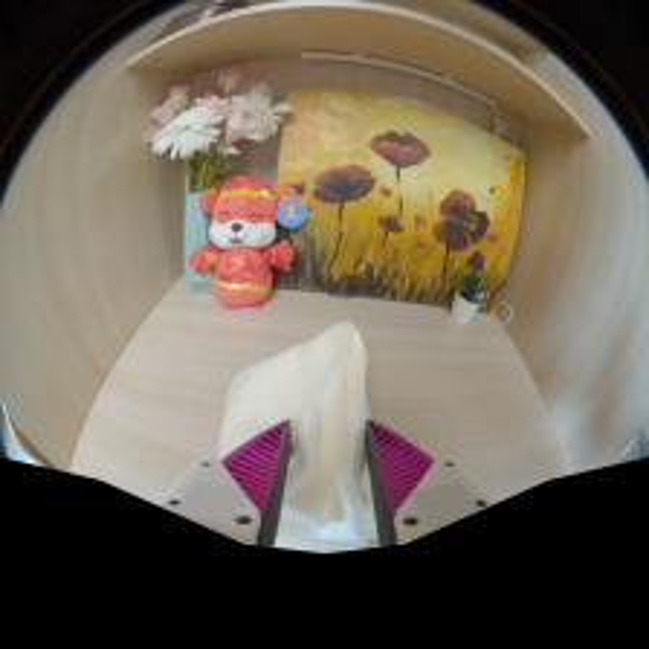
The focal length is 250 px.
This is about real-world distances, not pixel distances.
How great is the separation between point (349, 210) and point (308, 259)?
0.115 m

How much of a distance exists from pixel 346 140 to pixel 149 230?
1.250 ft

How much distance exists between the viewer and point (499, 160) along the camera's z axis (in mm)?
318

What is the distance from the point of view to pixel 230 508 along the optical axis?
66 mm

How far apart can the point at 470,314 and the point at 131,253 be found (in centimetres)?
62.8

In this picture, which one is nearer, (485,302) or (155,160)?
(155,160)

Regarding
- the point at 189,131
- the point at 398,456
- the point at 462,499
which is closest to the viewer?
the point at 462,499

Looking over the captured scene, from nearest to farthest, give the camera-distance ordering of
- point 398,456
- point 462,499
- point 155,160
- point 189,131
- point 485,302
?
point 462,499 → point 398,456 → point 189,131 → point 155,160 → point 485,302

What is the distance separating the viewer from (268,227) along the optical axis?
1.202ft

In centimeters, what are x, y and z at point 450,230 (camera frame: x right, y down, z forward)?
(23.3, -17.3, 40.7)

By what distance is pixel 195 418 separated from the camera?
261 mm

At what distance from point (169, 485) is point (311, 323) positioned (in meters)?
0.322

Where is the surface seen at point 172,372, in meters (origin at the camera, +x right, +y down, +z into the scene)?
(-0.216, 0.069, 0.308)

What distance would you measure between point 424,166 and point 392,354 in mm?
329

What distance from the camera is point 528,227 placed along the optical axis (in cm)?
36.1

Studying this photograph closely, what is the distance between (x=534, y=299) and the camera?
364 mm

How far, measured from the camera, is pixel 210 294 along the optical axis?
0.454 m

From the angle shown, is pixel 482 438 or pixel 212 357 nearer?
pixel 482 438

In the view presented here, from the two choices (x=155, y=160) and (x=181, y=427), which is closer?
(x=181, y=427)

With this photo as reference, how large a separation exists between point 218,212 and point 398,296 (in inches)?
14.09

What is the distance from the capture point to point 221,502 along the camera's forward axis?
0.068 meters

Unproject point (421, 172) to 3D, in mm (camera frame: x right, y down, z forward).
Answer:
(168, -263, 360)

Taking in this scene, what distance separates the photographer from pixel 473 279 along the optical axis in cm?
41.7
